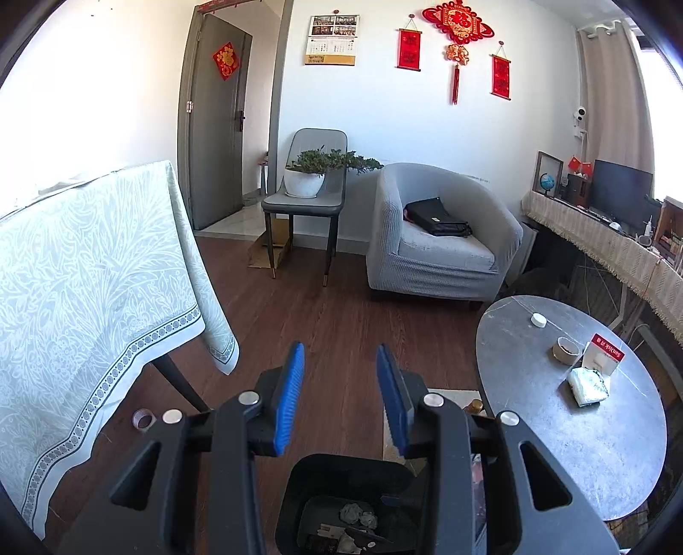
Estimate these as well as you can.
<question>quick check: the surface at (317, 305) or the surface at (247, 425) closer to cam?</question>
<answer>surface at (247, 425)</answer>
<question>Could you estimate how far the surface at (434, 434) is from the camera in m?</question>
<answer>0.06</answer>
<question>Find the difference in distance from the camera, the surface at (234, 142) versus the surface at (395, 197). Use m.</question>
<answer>1.16</answer>
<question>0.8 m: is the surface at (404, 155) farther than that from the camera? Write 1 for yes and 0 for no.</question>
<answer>1</answer>
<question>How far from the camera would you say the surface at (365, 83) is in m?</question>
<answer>1.25</answer>
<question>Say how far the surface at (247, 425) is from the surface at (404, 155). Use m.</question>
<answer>1.67</answer>
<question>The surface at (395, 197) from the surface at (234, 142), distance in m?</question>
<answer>2.01</answer>
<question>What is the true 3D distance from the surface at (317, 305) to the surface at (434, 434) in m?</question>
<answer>1.21</answer>
